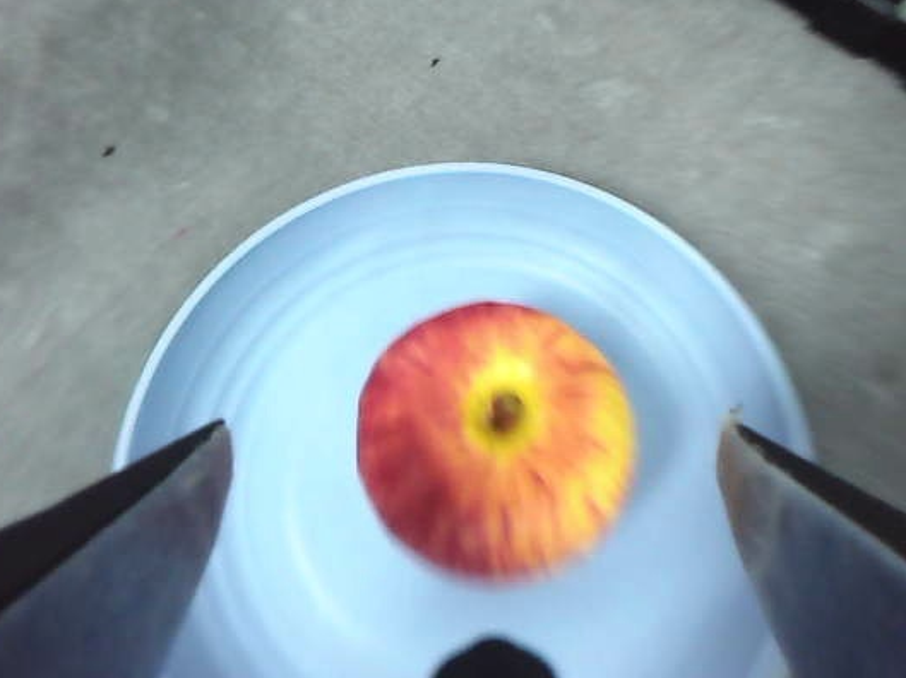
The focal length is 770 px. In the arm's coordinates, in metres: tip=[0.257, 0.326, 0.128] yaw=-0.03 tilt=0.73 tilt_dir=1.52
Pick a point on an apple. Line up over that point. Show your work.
Apple: pixel (497, 440)
Going straight down, the gripper lands at: (476, 476)
Error right in the picture ≈ 0.005 m
Error up in the picture ≈ 0.008 m
Picture right, in the arm's axes = (cos(yaw), sin(yaw)) = (cos(-0.03), sin(-0.03)) = (1.000, -0.030)
Picture up, in the arm's axes = (-sin(yaw), cos(yaw)) = (0.030, 1.000)
Move = error right × picture right + error up × picture up = 0.005 × (1.000, -0.030) + 0.008 × (0.030, 1.000) = (0.005, 0.008) m
Target = tip + move = (0.257, 0.326) + (0.005, 0.008) = (0.262, 0.334) m
Distance to move = √(0.005² + 0.008²) = 0.009 m
Lined up before moving (within 0.02 m)? 0.009 < 0.02, so yes
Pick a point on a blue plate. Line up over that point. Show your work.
Blue plate: pixel (315, 612)
Going straight down, the gripper lands at: (476, 476)
Error right in the picture ≈ -0.047 m
Error up in the picture ≈ -0.030 m
Picture right, in the arm's axes = (cos(yaw), sin(yaw)) = (cos(-0.03), sin(-0.03)) = (1.000, -0.030)
Picture up, in the arm's axes = (-sin(yaw), cos(yaw)) = (0.030, 1.000)
Move = error right × picture right + error up × picture up = -0.047 × (1.000, -0.030) + (-0.030) × (0.030, 1.000) = (-0.048, -0.029) m
Target = tip + move = (0.257, 0.326) + (-0.048, -0.029) = (0.209, 0.297) m
Distance to move = √((-0.048)² + (-0.029)²) = 0.056 m
Lined up before moving (within 0.02 m)? 0.056 ≥ 0.02, so no
